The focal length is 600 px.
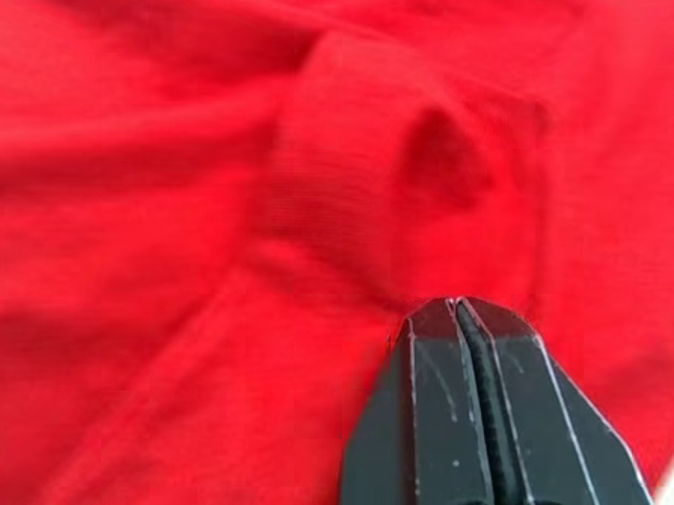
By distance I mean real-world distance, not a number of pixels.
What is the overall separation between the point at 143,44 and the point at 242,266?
5.2cm

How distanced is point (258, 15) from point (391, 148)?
0.134ft

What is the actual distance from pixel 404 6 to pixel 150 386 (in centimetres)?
9.0

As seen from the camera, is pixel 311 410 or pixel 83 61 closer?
pixel 311 410

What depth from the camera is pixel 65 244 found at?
10.0cm

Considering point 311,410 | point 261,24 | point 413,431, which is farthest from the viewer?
point 261,24

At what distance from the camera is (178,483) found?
8.0cm

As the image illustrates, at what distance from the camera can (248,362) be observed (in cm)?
9.0

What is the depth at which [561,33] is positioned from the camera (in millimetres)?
129

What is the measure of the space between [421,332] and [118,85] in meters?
0.078

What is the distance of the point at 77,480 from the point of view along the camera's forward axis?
0.274 feet

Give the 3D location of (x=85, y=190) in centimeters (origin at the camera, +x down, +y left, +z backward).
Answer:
(-1.0, 4.2, -10.4)

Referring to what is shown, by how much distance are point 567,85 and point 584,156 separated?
18 mm

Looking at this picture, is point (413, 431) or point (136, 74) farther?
point (136, 74)

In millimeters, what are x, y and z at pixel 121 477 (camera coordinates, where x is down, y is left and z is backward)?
(31, 29, -82)

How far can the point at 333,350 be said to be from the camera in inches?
3.56

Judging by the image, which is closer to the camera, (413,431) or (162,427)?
(413,431)

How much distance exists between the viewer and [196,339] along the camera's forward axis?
0.302ft

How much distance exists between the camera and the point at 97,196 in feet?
0.341

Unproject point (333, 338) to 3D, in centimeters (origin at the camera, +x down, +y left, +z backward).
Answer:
(1.3, 0.0, -9.2)

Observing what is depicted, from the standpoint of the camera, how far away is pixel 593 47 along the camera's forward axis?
127 millimetres

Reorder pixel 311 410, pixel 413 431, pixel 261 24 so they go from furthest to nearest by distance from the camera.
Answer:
pixel 261 24, pixel 311 410, pixel 413 431
